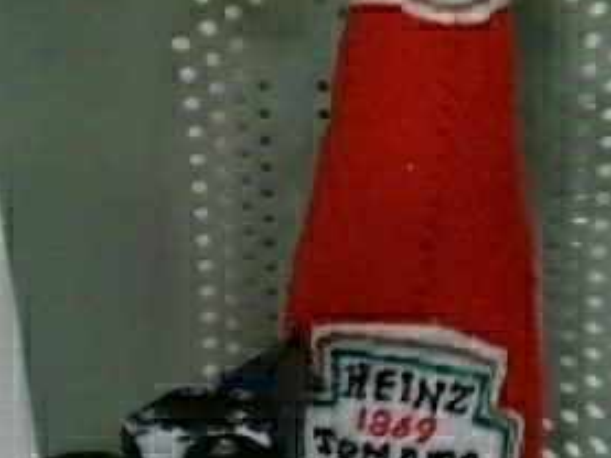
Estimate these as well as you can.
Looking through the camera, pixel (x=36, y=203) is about 18 cm away.
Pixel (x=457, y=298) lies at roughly 16 cm from the camera.
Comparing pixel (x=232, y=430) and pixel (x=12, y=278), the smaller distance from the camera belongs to pixel (x=232, y=430).
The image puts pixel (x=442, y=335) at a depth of 16 cm.
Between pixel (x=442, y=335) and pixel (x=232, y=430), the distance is 7 cm.
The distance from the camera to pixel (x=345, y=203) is 16 cm.
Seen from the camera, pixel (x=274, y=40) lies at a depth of 18 cm.
